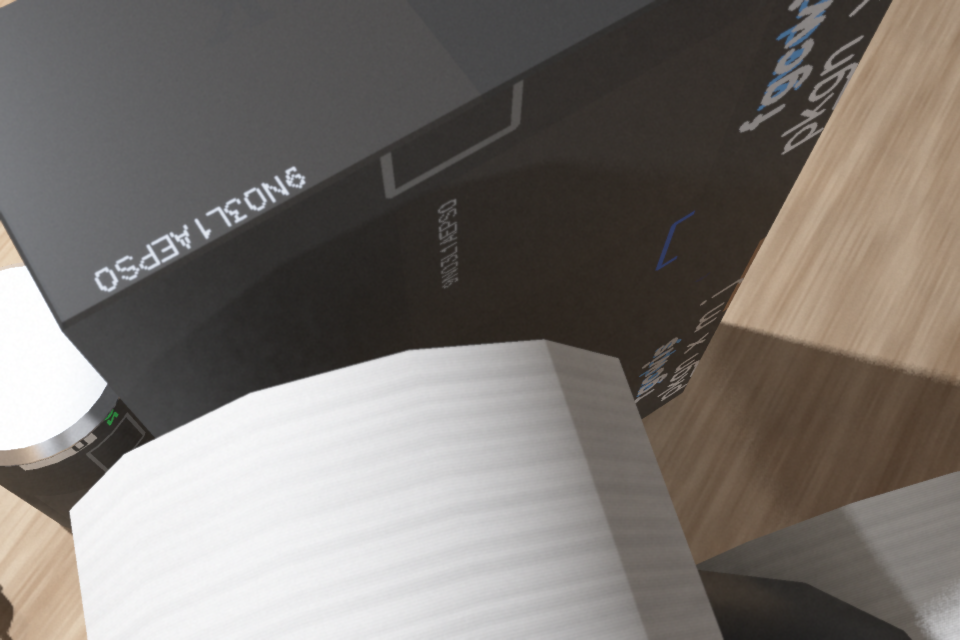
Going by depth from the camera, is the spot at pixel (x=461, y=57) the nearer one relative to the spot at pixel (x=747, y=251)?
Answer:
yes
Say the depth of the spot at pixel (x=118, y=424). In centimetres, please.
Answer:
36.1cm
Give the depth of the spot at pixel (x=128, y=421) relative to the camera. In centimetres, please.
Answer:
36.7cm
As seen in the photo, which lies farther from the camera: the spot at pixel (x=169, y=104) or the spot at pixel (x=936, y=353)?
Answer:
the spot at pixel (x=936, y=353)
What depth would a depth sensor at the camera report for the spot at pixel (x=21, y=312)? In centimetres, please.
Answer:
36.1cm
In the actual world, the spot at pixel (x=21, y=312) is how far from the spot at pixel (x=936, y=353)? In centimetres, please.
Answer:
37.8cm
